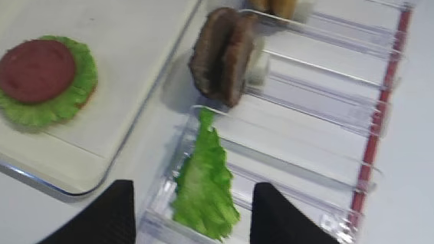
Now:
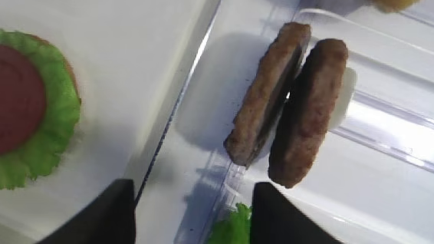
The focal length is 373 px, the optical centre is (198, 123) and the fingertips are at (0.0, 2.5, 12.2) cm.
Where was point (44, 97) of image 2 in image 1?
[74, 69]
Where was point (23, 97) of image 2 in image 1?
[61, 69]
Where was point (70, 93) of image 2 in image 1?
[92, 69]
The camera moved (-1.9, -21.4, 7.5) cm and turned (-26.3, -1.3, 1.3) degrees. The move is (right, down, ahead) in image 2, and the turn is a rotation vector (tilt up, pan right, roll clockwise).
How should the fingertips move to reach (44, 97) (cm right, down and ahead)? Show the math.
Same point in image 1: (74, 69)
Lens distortion: small
Corrected for the turn = (74, 69) rotated by (26.3, 1.3, -1.3) degrees = (56, -129)
Disparity in y = -129 - 97 = -226 px
Pixels from centre = -129 - 123 = -252 px
Depth = (focal length * move down - pixels from centre * move ahead) / disparity = (373 * (-21.4) - (-252) * 7.5) / (-226) = (-7982.2 - (-1890)) / (-226) = -6092.2 / (-226) = 27.0 cm
Right of the camera = (x - centre x) * depth / focal length = (44 - 198) * 27.0 / 373 = -11.1 cm
Down from the camera = (y - centre y) * depth / focal length = (97 - 123) * 27.0 / 373 = -1.9 cm
Offset = (right, down, depth) - fingertips = (-11.1, -1.9, 27.0) - (0.0, 2.5, 12.2) = (-11.1, -4.4, 14.8) cm
Between the fingers? no
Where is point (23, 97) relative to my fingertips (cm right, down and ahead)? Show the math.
Same point in image 1: (61, 69)
Lens distortion: small
Corrected for the turn = (61, 69) rotated by (26.3, 1.3, -1.3) degrees = (41, -128)
Disparity in y = -128 - 97 = -225 px
Pixels from centre = -128 - 123 = -251 px
Depth = (focal length * move down - pixels from centre * move ahead) / disparity = (373 * (-21.4) - (-251) * 7.5) / (-225) = (-7982.2 - (-1882.5)) / (-225) = -6099.7 / (-225) = 27.1 cm
Right of the camera = (x - centre x) * depth / focal length = (23 - 198) * 27.1 / 373 = -12.7 cm
Down from the camera = (y - centre y) * depth / focal length = (97 - 123) * 27.1 / 373 = -1.9 cm
Offset = (right, down, depth) - fingertips = (-12.7, -1.9, 27.1) - (0.0, 2.5, 12.2) = (-12.7, -4.4, 14.9) cm
Between the fingers? no
